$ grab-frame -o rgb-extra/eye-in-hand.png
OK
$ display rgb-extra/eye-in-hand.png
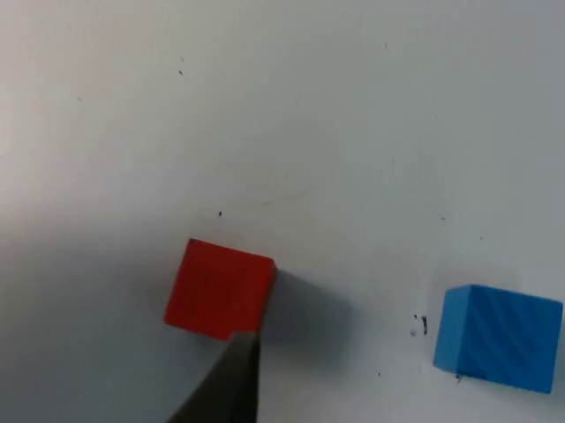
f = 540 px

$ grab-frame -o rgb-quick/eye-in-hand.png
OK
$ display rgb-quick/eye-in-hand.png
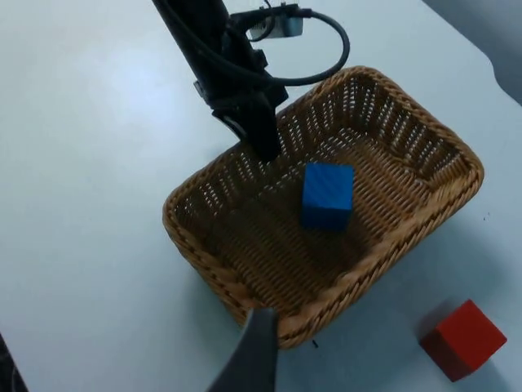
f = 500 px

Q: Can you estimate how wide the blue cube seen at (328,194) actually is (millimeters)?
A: Approx. 50 millimeters
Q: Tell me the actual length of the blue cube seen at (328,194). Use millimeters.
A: Approx. 71 millimeters
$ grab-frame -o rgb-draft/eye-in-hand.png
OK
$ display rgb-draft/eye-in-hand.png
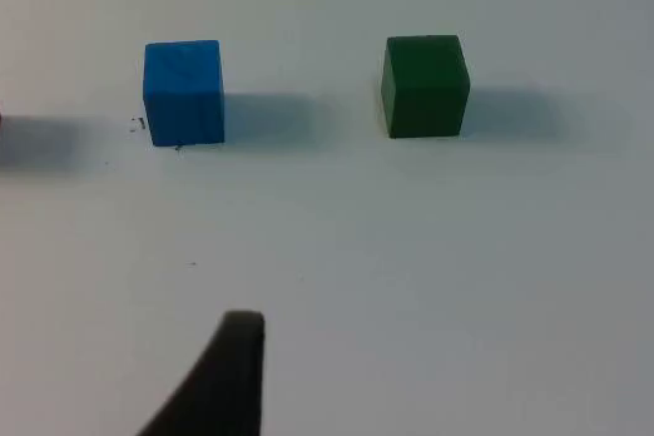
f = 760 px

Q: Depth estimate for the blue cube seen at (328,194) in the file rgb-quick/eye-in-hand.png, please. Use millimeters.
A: Approx. 503 millimeters
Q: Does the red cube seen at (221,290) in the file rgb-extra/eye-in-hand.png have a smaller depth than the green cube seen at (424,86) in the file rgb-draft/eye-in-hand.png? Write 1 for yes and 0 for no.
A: 1
